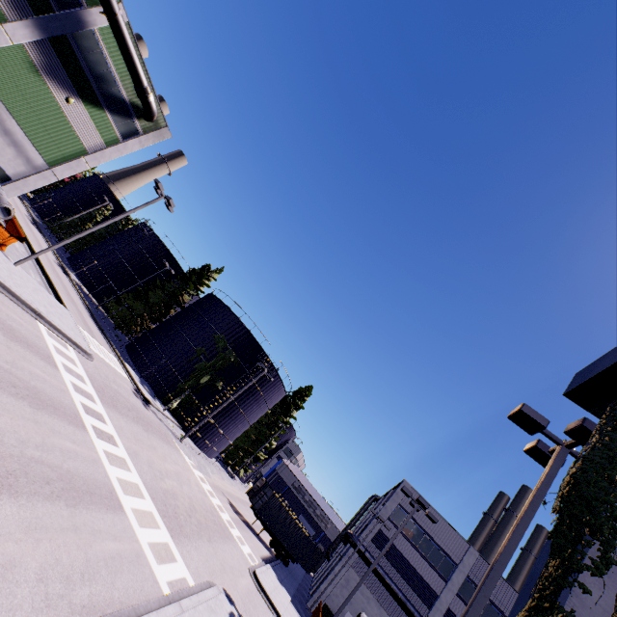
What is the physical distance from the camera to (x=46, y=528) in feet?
23.5

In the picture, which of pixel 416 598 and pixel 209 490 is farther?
pixel 416 598

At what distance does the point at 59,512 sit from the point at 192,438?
28.6m

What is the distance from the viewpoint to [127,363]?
31656mm

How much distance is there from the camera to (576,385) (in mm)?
6484

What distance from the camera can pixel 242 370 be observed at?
120ft

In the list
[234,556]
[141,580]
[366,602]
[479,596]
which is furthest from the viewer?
[366,602]

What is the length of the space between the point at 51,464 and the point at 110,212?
58.5 m

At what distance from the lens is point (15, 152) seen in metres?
22.2

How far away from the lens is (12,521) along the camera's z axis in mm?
6445

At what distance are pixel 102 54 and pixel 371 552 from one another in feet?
160

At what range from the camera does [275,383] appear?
39.4 metres

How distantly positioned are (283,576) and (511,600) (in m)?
21.3

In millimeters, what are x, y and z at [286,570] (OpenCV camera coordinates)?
(-2194, 26474, 31203)

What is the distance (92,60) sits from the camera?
22250 millimetres

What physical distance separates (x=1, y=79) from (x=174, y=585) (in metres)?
30.0

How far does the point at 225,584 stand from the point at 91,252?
47.8m

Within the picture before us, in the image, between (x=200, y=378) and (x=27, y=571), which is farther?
(x=200, y=378)

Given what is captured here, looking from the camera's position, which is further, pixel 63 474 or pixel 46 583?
pixel 63 474

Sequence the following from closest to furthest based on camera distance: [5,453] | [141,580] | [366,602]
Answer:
[5,453] → [141,580] → [366,602]

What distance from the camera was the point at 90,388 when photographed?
54.1ft

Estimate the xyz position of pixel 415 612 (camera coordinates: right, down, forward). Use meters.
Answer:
(9.51, 26.90, 27.28)

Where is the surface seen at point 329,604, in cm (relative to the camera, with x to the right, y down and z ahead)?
(194, 2770, 2883)
